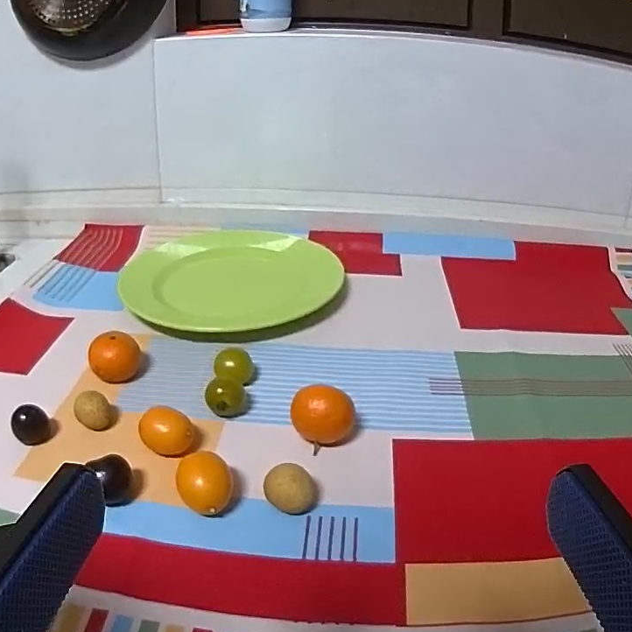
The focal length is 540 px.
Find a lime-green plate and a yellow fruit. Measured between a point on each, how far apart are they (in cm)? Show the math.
Lime-green plate: pixel (228, 278), depth ≈ 54.2 cm
Yellow fruit: pixel (203, 476), depth ≈ 27.6 cm
Offset in the image plane ≈ 12.4 cm
Depth offset = 54.2 − 27.6 = 26.6 cm
Distance = √(offset in the image plane² + depth offset²) = √(12.4² + 26.6²) = 29.3 cm
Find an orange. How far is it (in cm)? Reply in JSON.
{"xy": [115, 358], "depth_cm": 37.6}
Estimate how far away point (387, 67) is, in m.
0.549
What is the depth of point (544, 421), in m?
0.358
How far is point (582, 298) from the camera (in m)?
0.527
